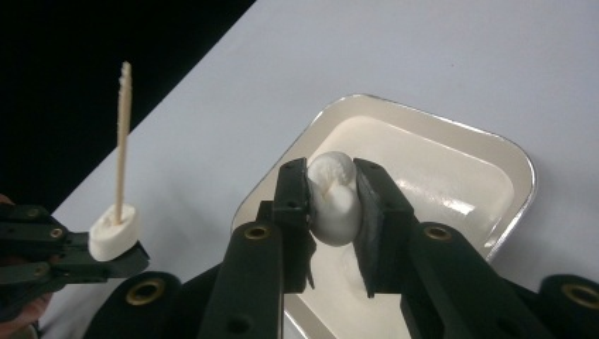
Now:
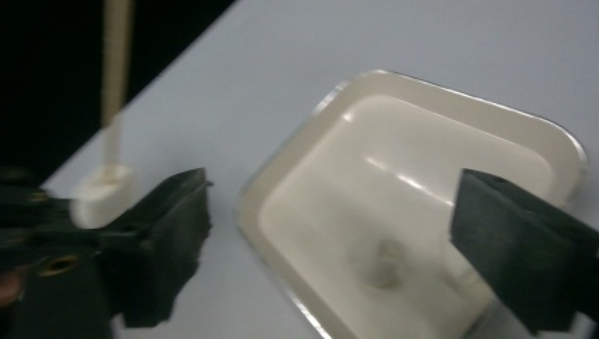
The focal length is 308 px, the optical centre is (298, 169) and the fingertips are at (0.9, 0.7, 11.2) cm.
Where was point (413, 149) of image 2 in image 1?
[392, 167]
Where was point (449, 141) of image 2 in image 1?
[425, 160]
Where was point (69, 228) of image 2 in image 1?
[86, 260]
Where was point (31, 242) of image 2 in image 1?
[54, 273]
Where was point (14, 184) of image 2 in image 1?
[33, 221]
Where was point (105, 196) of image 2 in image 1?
[114, 235]
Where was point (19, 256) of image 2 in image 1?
[43, 286]
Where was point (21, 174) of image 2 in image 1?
[38, 212]
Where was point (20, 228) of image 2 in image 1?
[43, 262]
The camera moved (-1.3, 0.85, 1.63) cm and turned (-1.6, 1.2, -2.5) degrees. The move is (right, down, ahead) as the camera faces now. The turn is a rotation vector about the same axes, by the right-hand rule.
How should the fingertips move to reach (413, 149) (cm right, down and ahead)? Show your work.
Same point in image 1: (392, 167)
Lens distortion: small
Without the rotation = (392, 167) rotated by (1.6, -1.2, 2.5) degrees = (385, 162)
Shift in x = 385 − 413 = -28 px
Pixels from centre = 385 − 298 = 87 px
Depth = (focal length × move right − pixels from centre × move ahead) ÷ shift = (308 × (-1.3) − 87 × 1.63) ÷ (-28) = (-400.4 − 141.81) ÷ (-28) = -542.21 ÷ (-28) = 19.4 cm
Right of the camera = (x − centre x) × depth ÷ focal length = (413 − 298) × 19.4 ÷ 308 = 7.2 cm
Down from the camera = (y − centre y) × depth ÷ focal length = (149 − 169) × 19.4 ÷ 308 = -1.3 cm
From the fingertips = (right, down, depth) − fingertips = (7.2, -1.3, 19.4) − (0.9, 0.7, 11.2) = (6.3, -2.0, 8.2) cm
If I closed now, would that point be between the fingertips? no
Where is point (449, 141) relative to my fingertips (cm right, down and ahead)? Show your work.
Same point in image 1: (425, 160)
Lens distortion: small
Without the rotation = (425, 160) rotated by (1.6, -1.2, 2.5) degrees = (418, 157)
Shift in x = 418 − 449 = -31 px
Pixels from centre = 418 − 298 = 120 px
Depth = (focal length × move right − pixels from centre × move ahead) ÷ shift = (308 × (-1.3) − 120 × 1.63) ÷ (-31) = (-400.4 − 195.6) ÷ (-31) = -596 ÷ (-31) = 19.2 cm
Right of the camera = (x − centre x) × depth ÷ focal length = (449 − 298) × 19.2 ÷ 308 = 9.4 cm
Down from the camera = (y − centre y) × depth ÷ focal length = (141 − 169) × 19.2 ÷ 308 = -1.7 cm
From the fingertips = (right, down, depth) − fingertips = (9.4, -1.7, 19.2) − (0.9, 0.7, 11.2) = (8.5, -2.4, 8.0) cm
If I closed now, would that point be between the fingertips? no
